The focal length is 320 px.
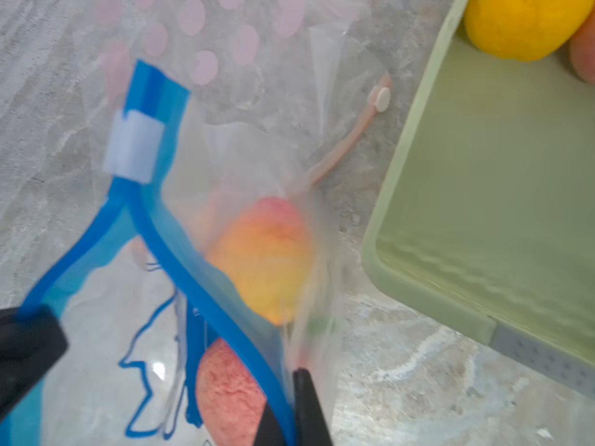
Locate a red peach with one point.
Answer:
(226, 394)

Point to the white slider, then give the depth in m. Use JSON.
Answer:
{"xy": [134, 147], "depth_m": 0.082}

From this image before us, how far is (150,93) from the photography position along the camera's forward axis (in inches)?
3.20

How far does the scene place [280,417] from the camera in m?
0.07

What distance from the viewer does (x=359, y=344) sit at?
23.4 cm

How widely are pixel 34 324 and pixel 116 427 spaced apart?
0.20 metres

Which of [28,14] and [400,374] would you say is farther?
[28,14]

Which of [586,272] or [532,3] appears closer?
[532,3]

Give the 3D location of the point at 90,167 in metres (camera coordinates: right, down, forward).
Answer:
(-0.169, -0.043, 0.260)

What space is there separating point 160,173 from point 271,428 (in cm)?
6.4

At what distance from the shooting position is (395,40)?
24.1 cm

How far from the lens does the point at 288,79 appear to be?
0.800 ft

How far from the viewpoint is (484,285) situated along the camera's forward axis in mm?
227

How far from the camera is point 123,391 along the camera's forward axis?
250 millimetres

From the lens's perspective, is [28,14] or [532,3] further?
[28,14]

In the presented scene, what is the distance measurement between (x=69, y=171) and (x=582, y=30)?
376mm

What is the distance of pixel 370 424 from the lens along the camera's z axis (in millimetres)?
232

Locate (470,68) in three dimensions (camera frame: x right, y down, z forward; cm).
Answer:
(12.6, -10.5, 22.9)

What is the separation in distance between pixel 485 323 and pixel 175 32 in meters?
0.28
